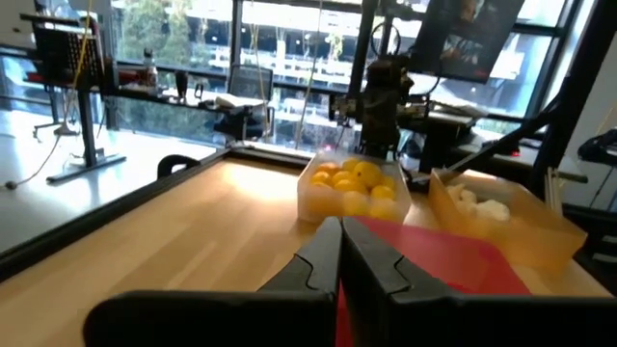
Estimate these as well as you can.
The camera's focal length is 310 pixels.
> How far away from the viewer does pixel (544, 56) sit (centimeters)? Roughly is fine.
Close to 289 centimeters.
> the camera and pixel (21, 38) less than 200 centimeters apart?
no
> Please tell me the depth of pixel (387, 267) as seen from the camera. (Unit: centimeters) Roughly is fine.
Roughly 7 centimeters.
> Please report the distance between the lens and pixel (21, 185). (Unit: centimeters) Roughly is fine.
The camera is 237 centimeters from pixel (21, 185).
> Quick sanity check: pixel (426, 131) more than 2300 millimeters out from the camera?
no
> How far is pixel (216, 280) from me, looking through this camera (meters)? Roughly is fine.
Roughly 0.36 meters.
